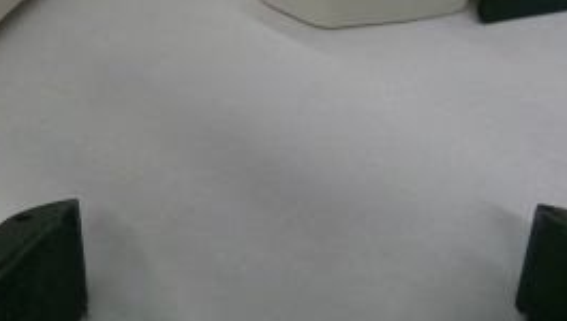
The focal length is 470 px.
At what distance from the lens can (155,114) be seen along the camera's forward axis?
12.0cm

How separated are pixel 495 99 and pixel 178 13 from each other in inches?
3.62

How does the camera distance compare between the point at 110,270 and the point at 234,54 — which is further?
the point at 234,54

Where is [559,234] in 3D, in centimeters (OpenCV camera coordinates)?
(4.5, 1.2, 7.7)

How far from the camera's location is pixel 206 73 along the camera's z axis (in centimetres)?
12.8

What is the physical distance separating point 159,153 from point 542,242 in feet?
0.274

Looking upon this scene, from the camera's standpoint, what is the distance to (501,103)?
12.8 centimetres

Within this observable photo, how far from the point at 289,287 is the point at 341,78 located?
0.059 m

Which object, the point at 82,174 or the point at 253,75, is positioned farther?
the point at 253,75

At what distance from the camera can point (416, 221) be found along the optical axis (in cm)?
10.9

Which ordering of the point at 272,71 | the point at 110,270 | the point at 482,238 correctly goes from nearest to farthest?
the point at 110,270 < the point at 482,238 < the point at 272,71

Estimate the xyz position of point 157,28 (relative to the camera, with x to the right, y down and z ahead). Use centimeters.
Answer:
(-3.6, -3.8, 13.4)

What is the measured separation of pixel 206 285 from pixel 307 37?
0.249 ft

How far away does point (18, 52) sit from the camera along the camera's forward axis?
0.406 ft

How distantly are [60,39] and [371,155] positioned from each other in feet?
0.280

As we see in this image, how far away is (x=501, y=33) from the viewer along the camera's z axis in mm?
140

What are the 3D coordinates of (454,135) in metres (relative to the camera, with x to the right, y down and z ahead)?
(0.043, -0.006, 0.122)

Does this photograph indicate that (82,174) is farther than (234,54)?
No

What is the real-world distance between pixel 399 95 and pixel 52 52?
0.091m

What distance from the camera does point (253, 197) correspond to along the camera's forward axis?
11.0 cm

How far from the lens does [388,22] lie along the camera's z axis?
5.46 inches

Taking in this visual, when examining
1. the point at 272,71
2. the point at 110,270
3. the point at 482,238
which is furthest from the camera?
the point at 272,71

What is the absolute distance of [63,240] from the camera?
7.3 centimetres
